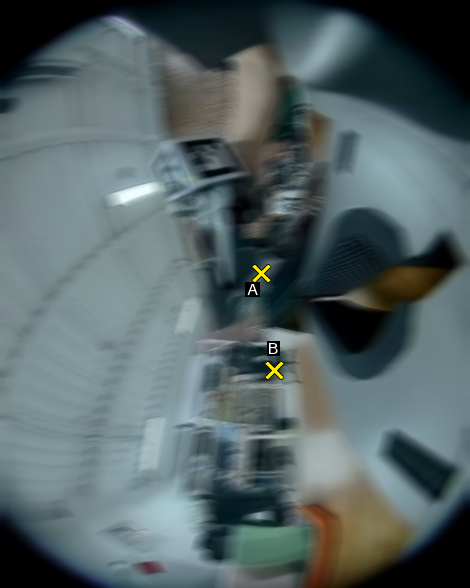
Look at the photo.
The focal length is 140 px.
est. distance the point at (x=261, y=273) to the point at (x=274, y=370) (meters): 1.92
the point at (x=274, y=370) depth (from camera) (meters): 1.69
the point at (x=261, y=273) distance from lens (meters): 0.17
